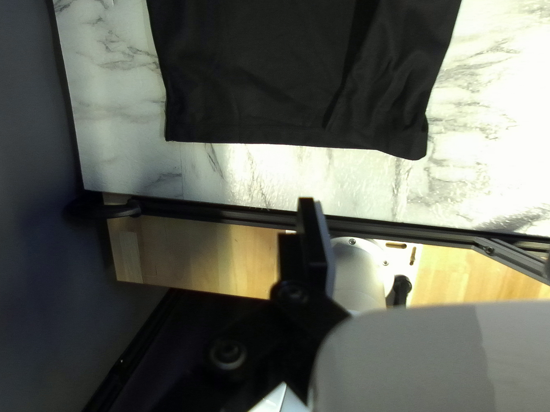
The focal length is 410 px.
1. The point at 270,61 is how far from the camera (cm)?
50.1 centimeters
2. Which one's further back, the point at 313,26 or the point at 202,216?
The point at 202,216
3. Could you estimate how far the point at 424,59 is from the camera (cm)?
47.2 centimeters
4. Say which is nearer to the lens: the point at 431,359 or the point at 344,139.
The point at 431,359
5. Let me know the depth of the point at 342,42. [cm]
47.9 centimeters
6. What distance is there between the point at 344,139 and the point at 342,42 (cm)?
11.3 centimeters
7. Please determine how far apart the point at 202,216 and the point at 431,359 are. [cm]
54.1 centimeters
